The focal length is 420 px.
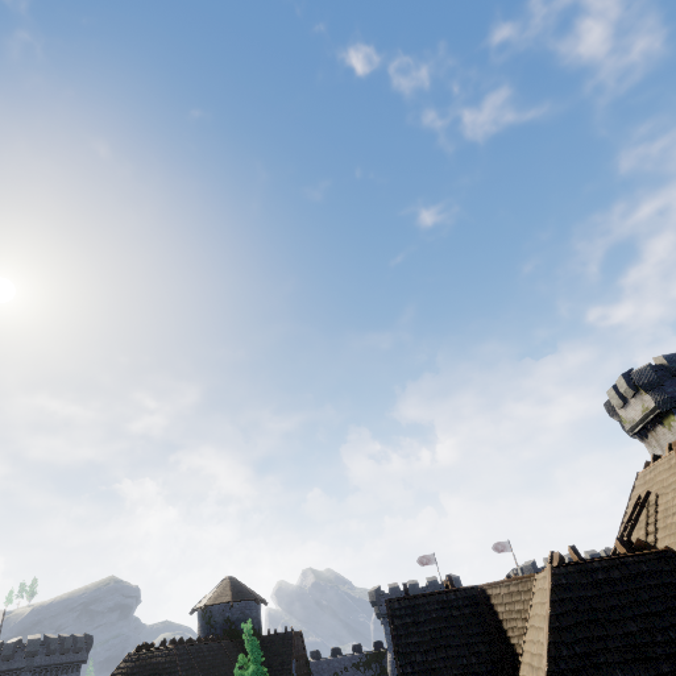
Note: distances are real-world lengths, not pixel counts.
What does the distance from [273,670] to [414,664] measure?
1026 inches

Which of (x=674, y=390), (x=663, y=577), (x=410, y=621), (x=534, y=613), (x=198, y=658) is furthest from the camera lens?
(x=674, y=390)

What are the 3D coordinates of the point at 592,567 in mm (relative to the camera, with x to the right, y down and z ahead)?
(6437, 5917, 11180)

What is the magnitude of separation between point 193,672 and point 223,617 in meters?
10.6

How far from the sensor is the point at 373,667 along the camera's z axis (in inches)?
2073

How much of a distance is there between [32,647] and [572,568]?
62.9m

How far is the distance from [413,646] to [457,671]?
1338mm

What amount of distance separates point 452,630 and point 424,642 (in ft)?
2.98

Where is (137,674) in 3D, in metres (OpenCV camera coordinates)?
(-11.64, 19.42, 22.75)

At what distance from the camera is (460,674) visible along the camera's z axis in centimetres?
1158

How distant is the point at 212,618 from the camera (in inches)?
1324

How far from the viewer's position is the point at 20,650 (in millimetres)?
45937

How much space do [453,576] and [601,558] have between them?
50.3 meters

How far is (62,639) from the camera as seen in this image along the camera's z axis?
5032cm

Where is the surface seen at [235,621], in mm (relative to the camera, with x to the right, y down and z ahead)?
(-8703, 23611, 33607)

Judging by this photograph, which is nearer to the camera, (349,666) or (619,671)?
(619,671)

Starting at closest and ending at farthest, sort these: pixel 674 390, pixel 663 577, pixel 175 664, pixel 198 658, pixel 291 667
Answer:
pixel 663 577
pixel 175 664
pixel 198 658
pixel 291 667
pixel 674 390

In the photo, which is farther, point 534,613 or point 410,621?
point 410,621

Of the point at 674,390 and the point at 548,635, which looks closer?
the point at 548,635

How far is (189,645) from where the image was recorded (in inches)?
1005

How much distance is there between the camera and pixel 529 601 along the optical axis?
1228cm

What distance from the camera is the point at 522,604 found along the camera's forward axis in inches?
487

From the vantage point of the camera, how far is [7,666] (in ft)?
148
